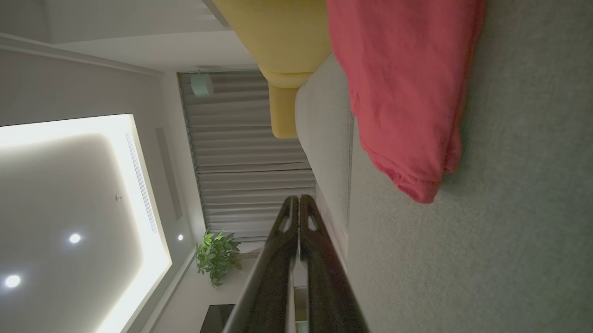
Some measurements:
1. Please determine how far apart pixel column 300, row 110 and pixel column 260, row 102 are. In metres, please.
about 1.91 m
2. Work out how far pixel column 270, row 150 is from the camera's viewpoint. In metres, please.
about 3.80 m
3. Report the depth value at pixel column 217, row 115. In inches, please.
about 142 in
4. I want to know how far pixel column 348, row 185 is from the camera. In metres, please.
about 0.61 m
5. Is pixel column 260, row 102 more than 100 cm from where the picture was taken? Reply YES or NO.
YES
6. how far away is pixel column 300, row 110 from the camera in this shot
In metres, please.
about 1.88 m
